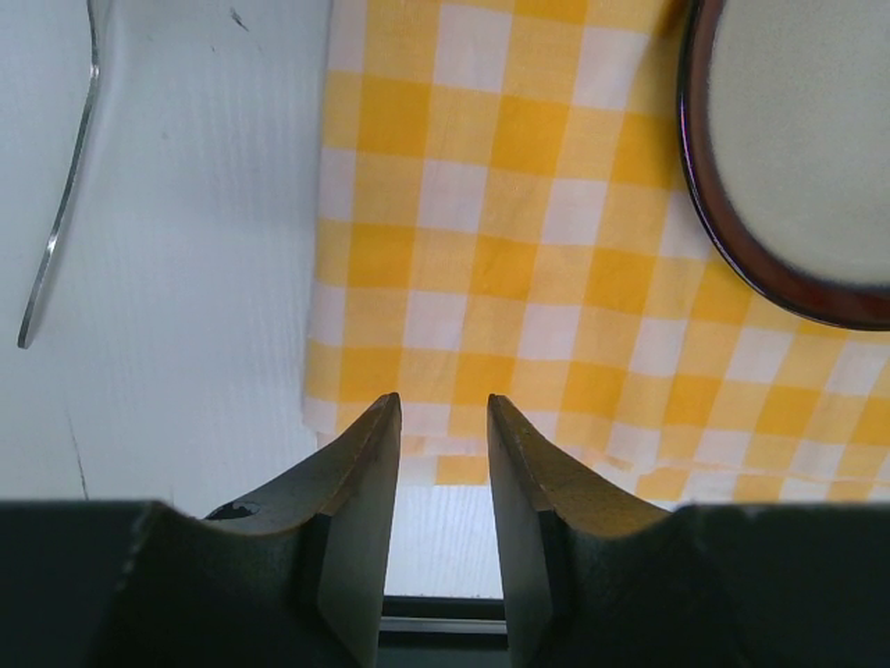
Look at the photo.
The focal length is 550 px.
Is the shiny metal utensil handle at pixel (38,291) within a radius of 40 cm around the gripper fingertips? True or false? true
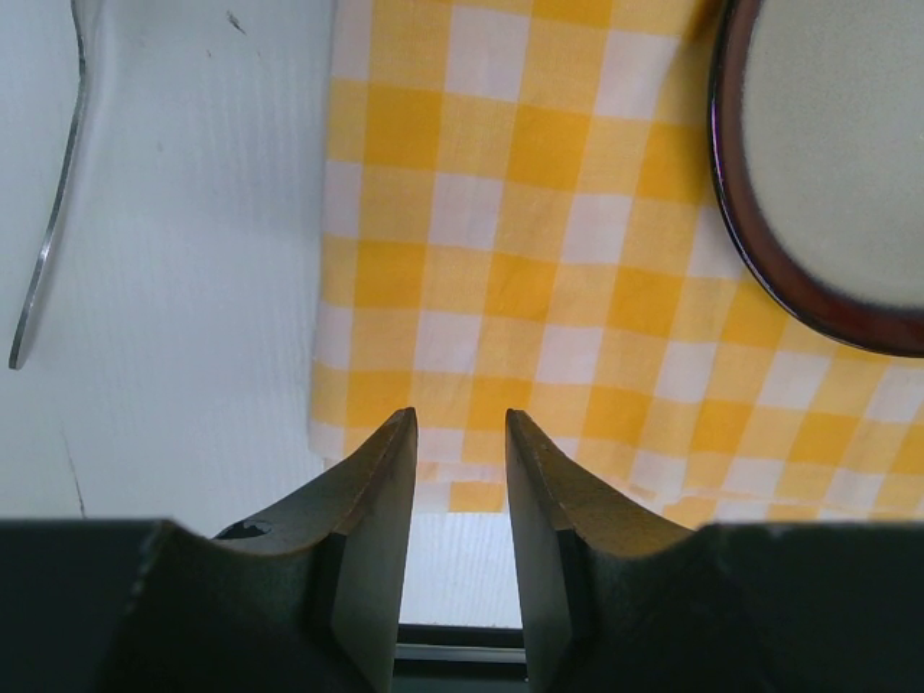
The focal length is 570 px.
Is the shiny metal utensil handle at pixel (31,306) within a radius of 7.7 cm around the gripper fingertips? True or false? false
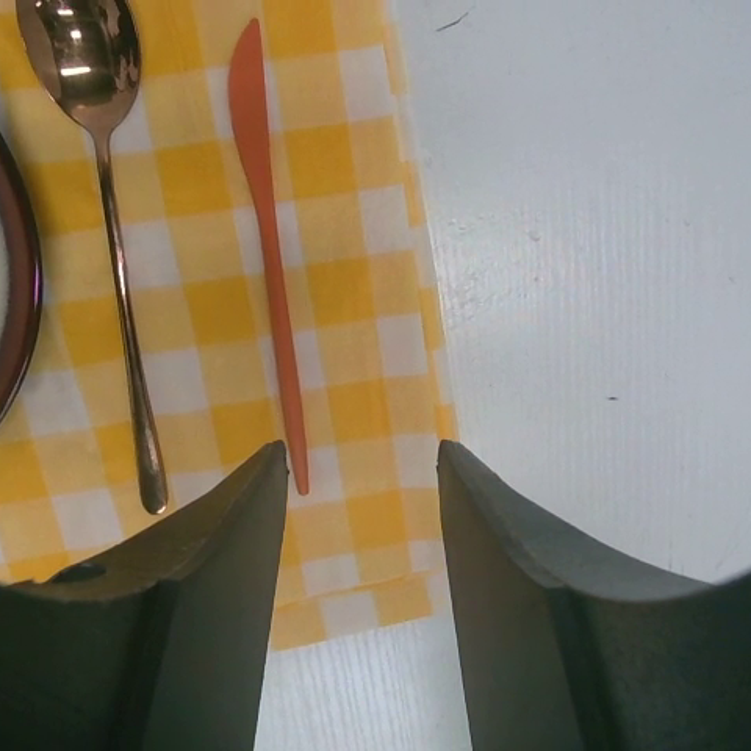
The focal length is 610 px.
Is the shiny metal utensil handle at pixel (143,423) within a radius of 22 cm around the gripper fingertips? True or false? true
